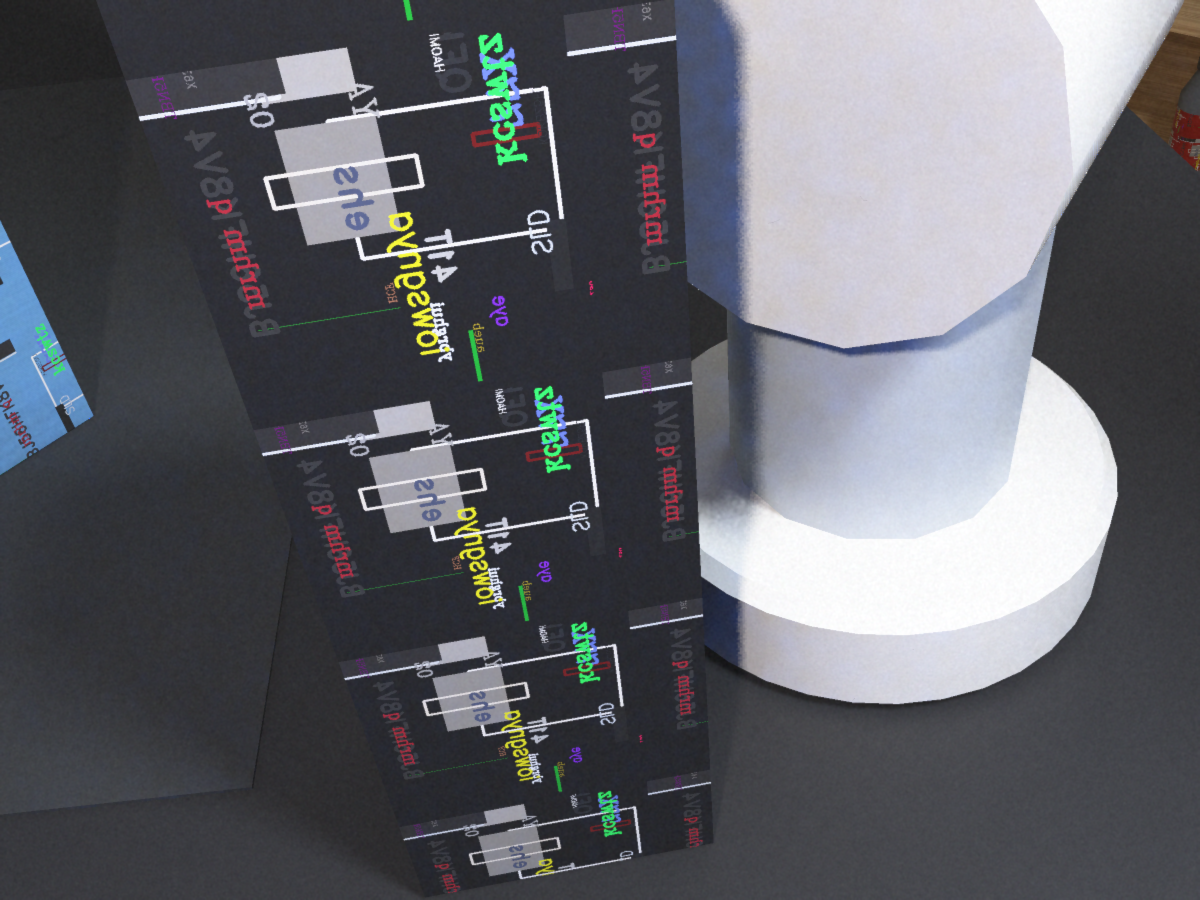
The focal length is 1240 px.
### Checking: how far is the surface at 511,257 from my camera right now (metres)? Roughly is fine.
0.18 m

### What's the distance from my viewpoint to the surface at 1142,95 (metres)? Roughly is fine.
1.85 m

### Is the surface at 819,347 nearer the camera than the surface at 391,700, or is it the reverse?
the surface at 391,700

